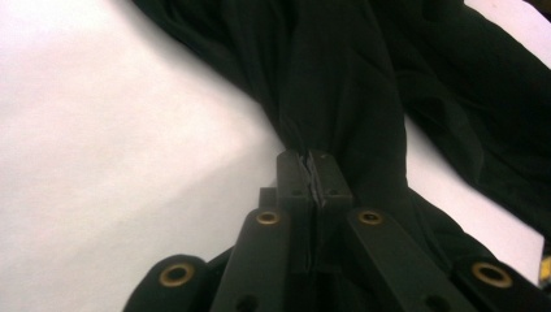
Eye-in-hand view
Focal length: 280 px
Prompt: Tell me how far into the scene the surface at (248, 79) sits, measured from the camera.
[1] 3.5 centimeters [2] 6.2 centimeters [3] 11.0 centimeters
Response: 3

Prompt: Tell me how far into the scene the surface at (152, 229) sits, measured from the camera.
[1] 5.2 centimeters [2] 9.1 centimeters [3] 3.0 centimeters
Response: 2

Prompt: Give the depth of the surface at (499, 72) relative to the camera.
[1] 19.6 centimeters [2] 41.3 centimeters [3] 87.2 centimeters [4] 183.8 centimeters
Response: 1

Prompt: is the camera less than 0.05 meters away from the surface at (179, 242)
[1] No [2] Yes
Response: 1

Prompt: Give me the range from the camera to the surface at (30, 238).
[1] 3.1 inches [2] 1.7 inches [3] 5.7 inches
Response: 1

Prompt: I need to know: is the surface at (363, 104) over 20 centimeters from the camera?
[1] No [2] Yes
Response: 1

